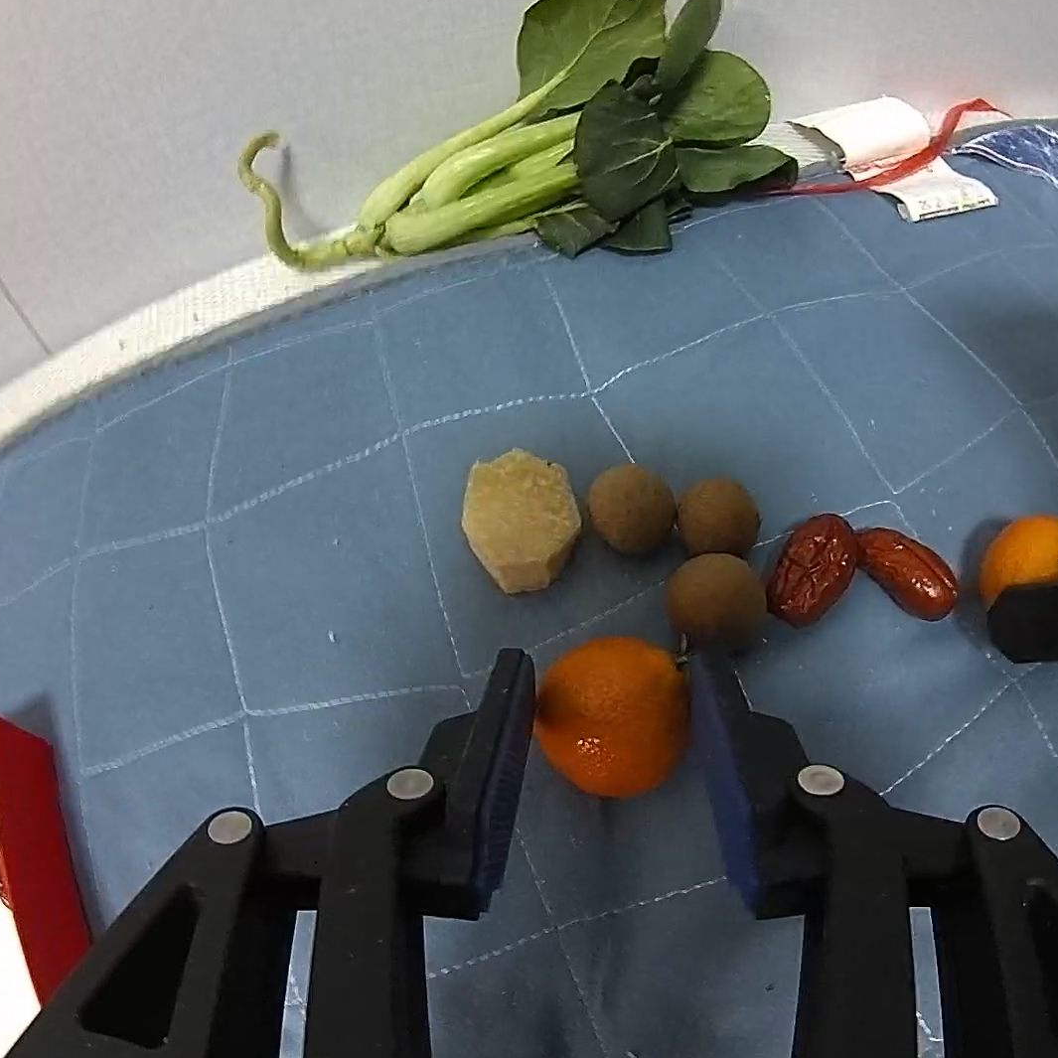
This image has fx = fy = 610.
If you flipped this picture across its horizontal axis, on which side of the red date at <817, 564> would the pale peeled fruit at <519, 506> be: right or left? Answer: Left
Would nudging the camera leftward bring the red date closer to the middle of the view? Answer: No
